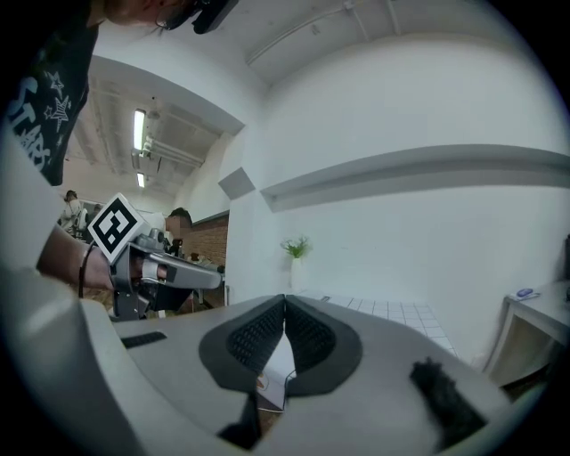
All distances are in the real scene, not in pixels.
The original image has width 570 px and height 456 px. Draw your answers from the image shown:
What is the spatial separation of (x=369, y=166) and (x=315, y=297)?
2.521 ft

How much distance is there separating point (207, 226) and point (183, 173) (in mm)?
2745

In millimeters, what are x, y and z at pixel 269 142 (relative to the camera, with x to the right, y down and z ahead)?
(-143, -715, 1035)

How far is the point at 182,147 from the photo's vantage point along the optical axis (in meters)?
2.377

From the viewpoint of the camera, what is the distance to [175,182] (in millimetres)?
3691

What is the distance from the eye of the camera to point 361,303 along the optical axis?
56.6 centimetres

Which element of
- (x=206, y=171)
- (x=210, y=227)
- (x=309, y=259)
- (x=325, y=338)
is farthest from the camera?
(x=206, y=171)

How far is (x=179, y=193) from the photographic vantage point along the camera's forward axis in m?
4.089

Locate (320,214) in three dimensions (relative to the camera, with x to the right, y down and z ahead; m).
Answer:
(0.216, -0.079, 0.837)

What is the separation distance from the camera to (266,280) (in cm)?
100.8

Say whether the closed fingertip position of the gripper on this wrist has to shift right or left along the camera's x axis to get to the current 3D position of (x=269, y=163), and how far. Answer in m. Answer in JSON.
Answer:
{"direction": "left", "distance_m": 0.124}

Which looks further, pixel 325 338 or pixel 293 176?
pixel 293 176

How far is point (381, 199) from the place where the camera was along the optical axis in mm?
613

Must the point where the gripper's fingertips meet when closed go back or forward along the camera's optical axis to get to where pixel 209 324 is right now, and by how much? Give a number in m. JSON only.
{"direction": "back", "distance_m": 0.049}

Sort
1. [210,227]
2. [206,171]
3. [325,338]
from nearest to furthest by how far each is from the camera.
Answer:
1. [325,338]
2. [210,227]
3. [206,171]

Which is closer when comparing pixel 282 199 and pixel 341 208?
pixel 341 208

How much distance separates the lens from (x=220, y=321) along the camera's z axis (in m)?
0.063

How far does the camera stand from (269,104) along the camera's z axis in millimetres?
1178

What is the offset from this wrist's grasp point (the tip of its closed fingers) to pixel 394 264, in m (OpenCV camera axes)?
(0.542, 0.132, 0.435)

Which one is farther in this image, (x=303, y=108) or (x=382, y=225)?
(x=303, y=108)

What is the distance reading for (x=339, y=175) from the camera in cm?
73.4

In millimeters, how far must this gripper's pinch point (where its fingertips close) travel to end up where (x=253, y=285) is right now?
920

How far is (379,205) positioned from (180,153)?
3630mm

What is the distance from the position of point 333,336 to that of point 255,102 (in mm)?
1882

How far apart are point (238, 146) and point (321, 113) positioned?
711mm

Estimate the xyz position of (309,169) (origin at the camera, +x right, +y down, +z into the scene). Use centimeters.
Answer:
(13.6, -33.2, 74.3)

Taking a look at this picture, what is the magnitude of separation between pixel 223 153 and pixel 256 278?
1.897 m
